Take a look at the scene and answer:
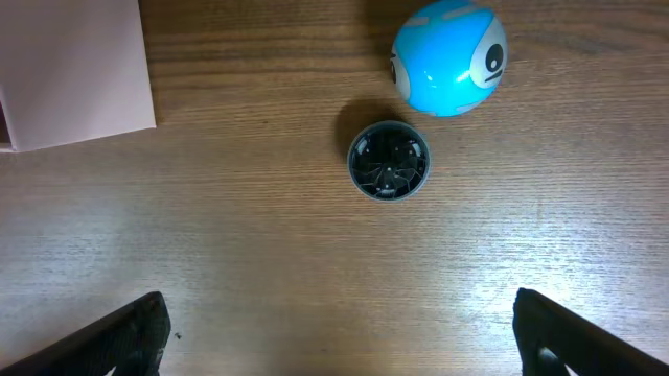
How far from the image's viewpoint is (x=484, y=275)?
25.6 cm

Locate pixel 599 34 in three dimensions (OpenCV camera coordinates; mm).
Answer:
(162, -92, 203)

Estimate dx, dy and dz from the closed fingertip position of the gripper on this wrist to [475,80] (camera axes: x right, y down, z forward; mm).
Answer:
(71, -87, 72)

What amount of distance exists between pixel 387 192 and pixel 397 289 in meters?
0.092

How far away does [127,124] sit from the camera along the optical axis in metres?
0.208

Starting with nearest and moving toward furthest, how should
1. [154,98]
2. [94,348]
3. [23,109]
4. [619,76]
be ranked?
[94,348], [23,109], [619,76], [154,98]

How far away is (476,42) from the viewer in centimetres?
16.0

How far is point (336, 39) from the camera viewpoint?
22.0cm

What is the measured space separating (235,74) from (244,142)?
4.7cm

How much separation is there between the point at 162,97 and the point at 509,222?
266mm

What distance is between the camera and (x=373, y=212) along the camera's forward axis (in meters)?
0.252

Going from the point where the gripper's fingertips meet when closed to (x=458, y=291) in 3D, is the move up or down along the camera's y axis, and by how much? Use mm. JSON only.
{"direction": "down", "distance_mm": 47}

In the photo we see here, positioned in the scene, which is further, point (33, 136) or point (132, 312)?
point (33, 136)

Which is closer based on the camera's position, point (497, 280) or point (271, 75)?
point (271, 75)

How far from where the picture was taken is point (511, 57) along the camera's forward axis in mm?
212

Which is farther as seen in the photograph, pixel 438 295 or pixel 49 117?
pixel 438 295

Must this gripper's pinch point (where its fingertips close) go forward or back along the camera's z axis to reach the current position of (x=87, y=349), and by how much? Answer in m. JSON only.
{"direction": "back", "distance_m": 0.027}

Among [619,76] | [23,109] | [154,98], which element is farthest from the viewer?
[154,98]

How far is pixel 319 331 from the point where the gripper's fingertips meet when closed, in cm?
21.2

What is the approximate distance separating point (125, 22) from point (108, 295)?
23.4cm

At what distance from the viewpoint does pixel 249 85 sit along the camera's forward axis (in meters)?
0.235

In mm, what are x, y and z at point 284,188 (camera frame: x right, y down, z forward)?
(-35, 1, 254)

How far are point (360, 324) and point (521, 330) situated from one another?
0.680ft

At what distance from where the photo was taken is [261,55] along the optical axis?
229 millimetres

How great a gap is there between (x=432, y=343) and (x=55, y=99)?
0.297 meters

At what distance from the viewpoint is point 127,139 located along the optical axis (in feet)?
0.845

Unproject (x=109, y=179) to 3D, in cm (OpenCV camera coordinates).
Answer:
(-17.8, -0.6, 26.9)
